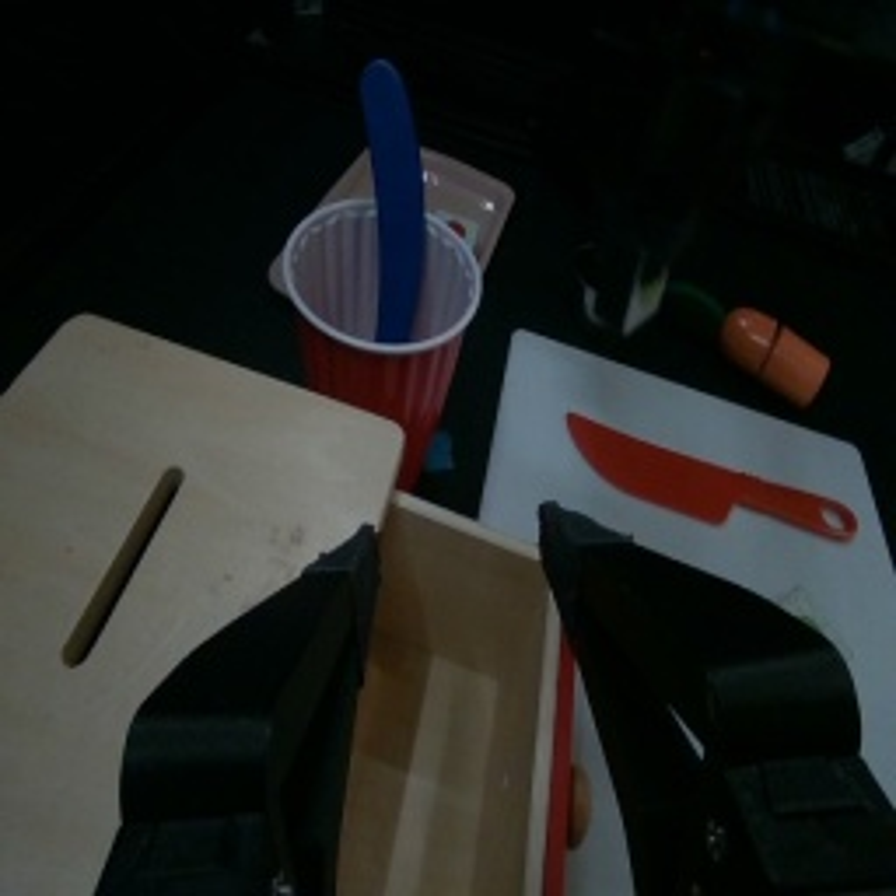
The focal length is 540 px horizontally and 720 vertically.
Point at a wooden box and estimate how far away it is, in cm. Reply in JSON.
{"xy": [211, 526], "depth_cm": 16.7}
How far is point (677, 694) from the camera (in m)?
0.081
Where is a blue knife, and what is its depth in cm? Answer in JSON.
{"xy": [397, 176], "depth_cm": 25.6}
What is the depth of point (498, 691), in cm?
24.0
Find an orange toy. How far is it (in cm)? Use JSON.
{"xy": [778, 344], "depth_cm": 36.6}
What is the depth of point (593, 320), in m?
0.397
